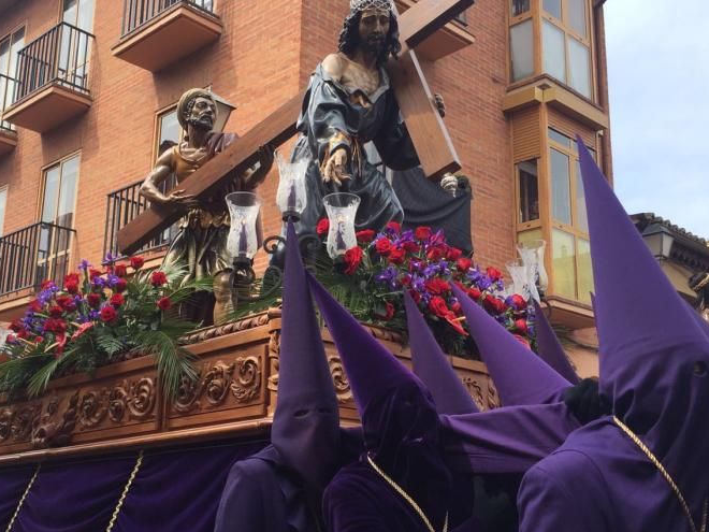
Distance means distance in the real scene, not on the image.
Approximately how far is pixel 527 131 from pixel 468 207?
6670 mm

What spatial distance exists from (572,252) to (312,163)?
9.14 metres

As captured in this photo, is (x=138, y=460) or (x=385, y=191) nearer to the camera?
(x=138, y=460)

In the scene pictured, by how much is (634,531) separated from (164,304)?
10.3ft

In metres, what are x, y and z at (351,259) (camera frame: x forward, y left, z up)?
(4.24, 0.01, 0.03)

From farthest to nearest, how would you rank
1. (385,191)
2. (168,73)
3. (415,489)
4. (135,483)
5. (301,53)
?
(168,73) > (301,53) > (385,191) > (135,483) > (415,489)

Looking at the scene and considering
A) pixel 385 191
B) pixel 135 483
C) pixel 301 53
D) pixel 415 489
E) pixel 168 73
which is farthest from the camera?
pixel 168 73

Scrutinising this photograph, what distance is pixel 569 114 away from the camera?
45.2 feet

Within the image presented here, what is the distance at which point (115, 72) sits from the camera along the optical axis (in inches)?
532

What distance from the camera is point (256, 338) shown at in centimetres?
394

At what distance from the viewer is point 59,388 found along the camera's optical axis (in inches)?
196

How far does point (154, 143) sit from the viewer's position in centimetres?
1242

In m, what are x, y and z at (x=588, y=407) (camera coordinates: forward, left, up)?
(2.43, -0.59, -0.36)

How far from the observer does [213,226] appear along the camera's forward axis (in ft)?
17.6

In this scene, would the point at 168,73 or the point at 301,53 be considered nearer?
the point at 301,53

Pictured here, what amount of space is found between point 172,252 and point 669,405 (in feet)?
12.4

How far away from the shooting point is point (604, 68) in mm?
15905

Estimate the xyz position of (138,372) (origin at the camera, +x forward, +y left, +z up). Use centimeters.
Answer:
(450, 104, -51)

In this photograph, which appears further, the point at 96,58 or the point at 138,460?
the point at 96,58

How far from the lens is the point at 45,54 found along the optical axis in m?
14.5

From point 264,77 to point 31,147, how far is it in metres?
5.76

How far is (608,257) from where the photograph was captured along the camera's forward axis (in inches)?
94.0

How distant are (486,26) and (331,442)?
1143cm
